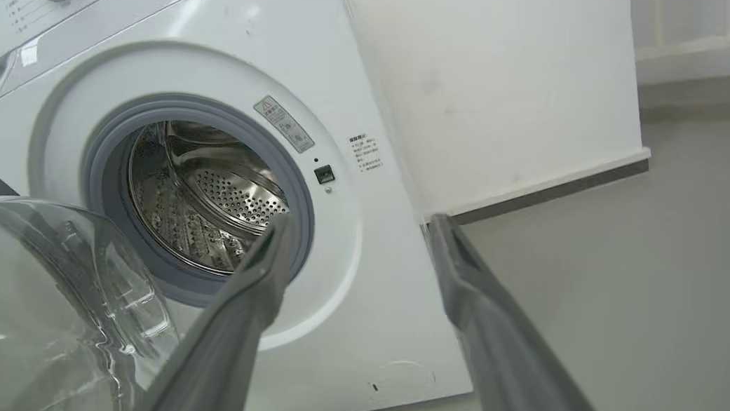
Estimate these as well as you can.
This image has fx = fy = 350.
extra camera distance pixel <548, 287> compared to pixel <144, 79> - 38.0 centimeters
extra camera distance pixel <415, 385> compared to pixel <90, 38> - 22.6 centimeters
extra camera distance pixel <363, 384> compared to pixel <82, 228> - 25.5 centimeters
